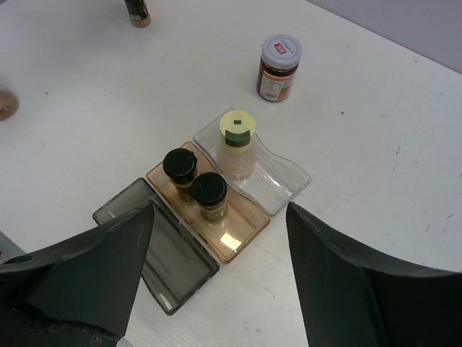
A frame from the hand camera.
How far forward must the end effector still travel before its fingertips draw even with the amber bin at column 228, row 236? 11.3 centimeters
